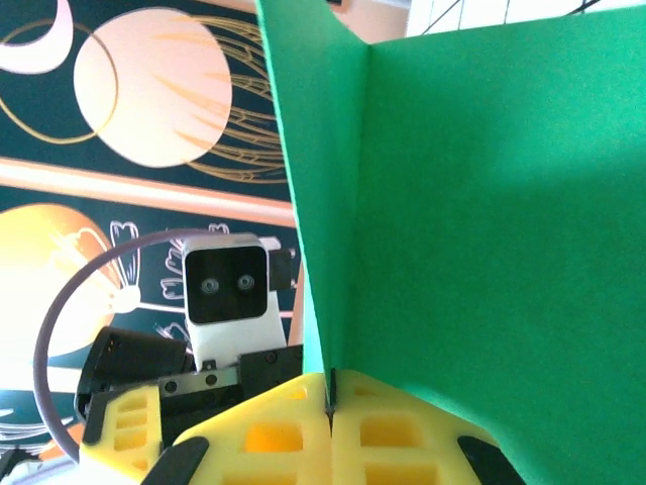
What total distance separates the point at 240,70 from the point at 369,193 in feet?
2.098

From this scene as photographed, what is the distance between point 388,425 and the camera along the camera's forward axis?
7.1 cm

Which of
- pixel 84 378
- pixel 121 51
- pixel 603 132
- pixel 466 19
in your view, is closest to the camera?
pixel 603 132

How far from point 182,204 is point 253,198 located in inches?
4.87

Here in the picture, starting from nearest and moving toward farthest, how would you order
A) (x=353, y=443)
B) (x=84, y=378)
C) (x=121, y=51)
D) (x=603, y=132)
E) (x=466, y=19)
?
(x=353, y=443), (x=603, y=132), (x=84, y=378), (x=466, y=19), (x=121, y=51)

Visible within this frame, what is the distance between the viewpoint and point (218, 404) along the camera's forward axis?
20.7 cm

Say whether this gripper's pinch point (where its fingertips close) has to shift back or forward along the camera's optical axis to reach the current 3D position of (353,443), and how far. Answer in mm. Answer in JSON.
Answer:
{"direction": "back", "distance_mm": 30}

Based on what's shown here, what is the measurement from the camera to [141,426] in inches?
5.94

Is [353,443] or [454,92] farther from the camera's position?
[454,92]

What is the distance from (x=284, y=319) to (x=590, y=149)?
26.37 inches

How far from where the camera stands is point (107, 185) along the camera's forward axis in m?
0.667

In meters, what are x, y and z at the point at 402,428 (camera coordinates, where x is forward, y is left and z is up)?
(0.071, -0.014, -0.033)

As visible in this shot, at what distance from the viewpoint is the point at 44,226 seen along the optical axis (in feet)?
2.163

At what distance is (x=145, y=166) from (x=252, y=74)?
0.240 metres

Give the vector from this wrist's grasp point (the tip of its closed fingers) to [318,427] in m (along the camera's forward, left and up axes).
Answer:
(-0.026, 0.003, 0.004)

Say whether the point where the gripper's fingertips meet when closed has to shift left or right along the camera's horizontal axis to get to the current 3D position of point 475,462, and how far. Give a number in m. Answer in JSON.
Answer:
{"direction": "right", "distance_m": 0.020}

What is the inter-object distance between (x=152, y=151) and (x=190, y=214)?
0.122 meters

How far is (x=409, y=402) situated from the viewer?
7.4cm

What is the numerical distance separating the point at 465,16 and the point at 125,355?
1.590 ft

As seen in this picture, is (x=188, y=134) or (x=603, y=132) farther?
(x=188, y=134)

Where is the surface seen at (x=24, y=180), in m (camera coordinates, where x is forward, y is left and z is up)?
(0.645, 0.487, 0.108)

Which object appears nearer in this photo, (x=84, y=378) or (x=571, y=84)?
(x=571, y=84)

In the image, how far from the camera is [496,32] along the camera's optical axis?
0.380 feet

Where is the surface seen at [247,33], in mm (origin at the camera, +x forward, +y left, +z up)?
(671, 127, 360)

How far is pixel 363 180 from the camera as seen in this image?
0.126 meters

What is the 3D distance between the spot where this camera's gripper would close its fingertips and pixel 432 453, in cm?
3.7

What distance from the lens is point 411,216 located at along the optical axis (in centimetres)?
12.2
